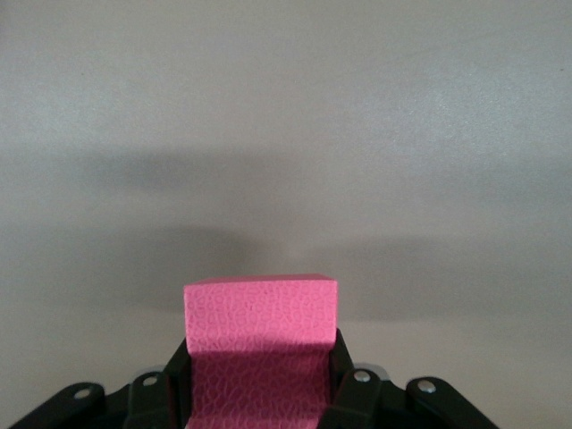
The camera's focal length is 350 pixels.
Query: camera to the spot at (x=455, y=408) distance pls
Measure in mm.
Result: about 95 millimeters
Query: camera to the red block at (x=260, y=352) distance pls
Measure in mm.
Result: about 132 millimeters
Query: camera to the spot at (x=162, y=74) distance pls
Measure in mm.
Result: about 256 millimeters
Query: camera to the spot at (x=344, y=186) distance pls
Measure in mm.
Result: about 265 millimeters
